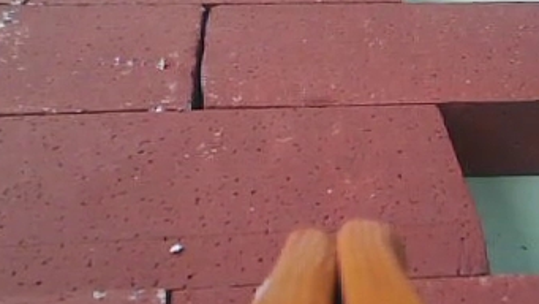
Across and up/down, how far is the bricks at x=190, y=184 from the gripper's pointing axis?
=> 0.07 metres left, then 0.09 metres down
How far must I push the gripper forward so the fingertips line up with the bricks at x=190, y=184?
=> about 0.20 metres
